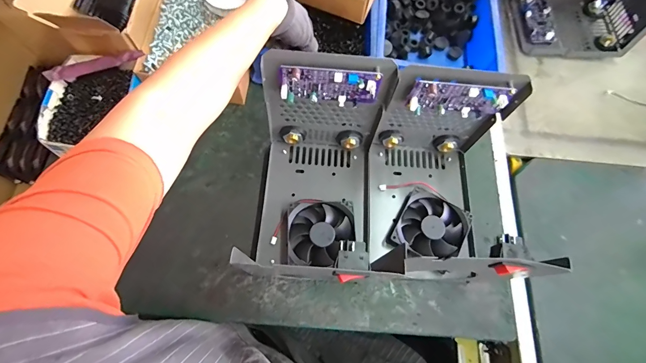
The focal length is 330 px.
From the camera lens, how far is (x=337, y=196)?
0.491m

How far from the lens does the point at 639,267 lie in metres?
0.487

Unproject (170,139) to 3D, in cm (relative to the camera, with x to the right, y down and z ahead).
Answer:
(-15.5, -4.2, 33.3)

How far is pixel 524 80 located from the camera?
36.6 centimetres

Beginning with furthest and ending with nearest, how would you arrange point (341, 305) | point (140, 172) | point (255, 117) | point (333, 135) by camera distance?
point (255, 117) > point (333, 135) > point (341, 305) > point (140, 172)

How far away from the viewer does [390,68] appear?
1.199 ft

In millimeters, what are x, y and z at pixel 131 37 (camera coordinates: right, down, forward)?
(-280, -211, 482)

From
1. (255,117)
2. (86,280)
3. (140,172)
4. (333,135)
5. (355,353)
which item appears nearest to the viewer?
(86,280)

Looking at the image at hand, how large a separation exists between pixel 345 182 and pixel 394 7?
338 millimetres

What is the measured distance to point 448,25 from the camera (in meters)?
0.603

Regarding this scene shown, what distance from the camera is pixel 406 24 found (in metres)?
0.611

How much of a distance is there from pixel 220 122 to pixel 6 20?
61.8 centimetres

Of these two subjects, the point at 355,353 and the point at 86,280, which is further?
the point at 355,353

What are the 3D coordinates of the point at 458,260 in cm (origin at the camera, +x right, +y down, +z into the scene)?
(18.5, 10.8, 45.1)

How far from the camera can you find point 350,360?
0.595 meters

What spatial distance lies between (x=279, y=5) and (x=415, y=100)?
8.17 inches

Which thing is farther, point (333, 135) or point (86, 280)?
point (333, 135)

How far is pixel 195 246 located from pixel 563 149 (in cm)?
61.7

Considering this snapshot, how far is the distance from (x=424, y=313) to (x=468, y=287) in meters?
0.073

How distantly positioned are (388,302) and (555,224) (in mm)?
281

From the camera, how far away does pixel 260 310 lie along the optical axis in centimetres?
43.8

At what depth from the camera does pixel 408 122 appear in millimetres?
466

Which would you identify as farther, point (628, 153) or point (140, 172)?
point (628, 153)
